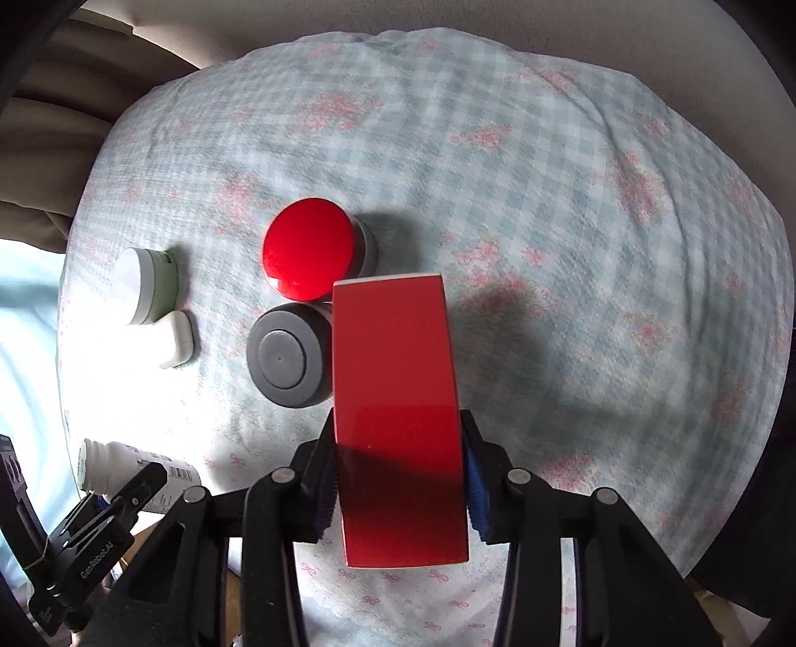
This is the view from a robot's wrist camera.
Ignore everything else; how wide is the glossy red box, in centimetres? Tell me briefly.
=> Something like 4.0 centimeters.
